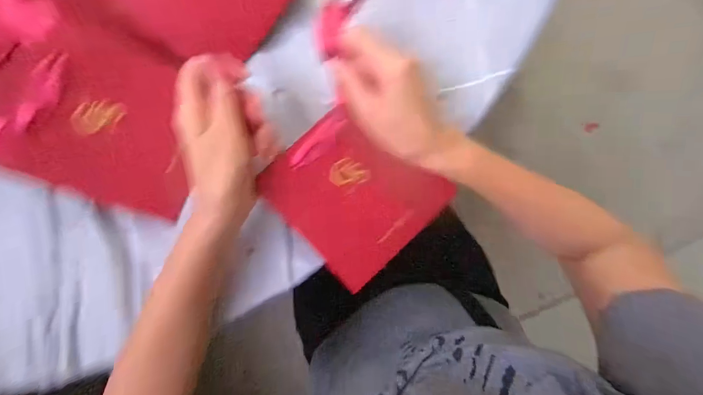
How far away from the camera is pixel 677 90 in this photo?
1.47 m

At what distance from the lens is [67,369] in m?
0.29

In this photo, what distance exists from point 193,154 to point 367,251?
0.17 m

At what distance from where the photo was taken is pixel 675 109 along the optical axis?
147.3 cm

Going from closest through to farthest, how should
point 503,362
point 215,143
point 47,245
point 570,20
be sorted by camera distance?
point 215,143 < point 503,362 < point 47,245 < point 570,20

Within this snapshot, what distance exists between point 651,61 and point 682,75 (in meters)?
0.15

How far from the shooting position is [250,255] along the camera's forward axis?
1.014 feet

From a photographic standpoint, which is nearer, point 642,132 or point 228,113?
point 228,113

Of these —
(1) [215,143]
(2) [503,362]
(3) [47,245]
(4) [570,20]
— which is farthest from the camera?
(4) [570,20]

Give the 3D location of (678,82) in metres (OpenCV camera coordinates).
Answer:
(1.519, -0.535, 1.471)

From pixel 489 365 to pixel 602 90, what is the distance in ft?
6.32

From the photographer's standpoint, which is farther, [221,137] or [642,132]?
[642,132]

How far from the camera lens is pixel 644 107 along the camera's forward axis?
1551mm

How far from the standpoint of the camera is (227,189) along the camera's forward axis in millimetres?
236

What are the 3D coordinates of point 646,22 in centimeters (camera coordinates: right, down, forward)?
(142.1, -84.4, 152.6)

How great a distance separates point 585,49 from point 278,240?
1951mm

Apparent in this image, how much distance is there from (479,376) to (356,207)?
174 mm

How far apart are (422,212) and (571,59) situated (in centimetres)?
187.9

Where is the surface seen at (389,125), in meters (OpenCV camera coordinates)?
(0.030, -0.057, 0.251)

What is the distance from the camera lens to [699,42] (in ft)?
4.67

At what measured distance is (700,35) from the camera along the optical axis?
1.42 metres

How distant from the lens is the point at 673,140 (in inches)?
58.11

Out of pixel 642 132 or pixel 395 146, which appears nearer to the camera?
pixel 395 146
